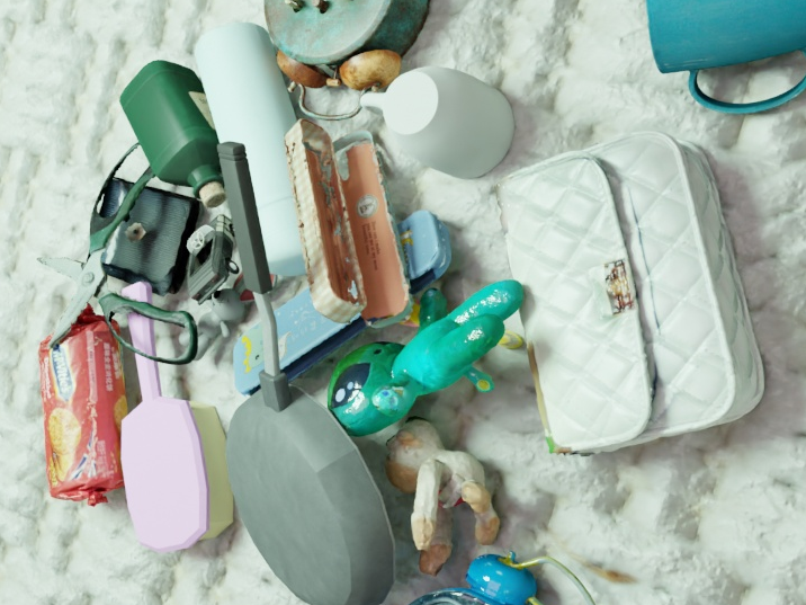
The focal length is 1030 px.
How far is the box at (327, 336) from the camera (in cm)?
78.4
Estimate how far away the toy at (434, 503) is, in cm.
72.0
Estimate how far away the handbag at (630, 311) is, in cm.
65.6
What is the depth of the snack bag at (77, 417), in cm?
91.9
